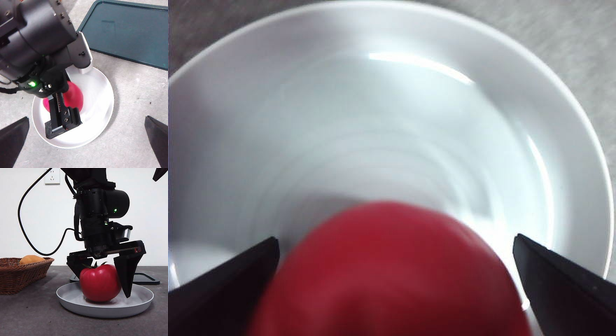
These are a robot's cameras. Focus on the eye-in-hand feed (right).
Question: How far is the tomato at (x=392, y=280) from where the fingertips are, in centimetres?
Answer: 3.1 centimetres

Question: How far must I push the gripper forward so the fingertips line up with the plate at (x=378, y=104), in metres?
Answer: 0.015 metres

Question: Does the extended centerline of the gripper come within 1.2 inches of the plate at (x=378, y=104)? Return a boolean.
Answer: false

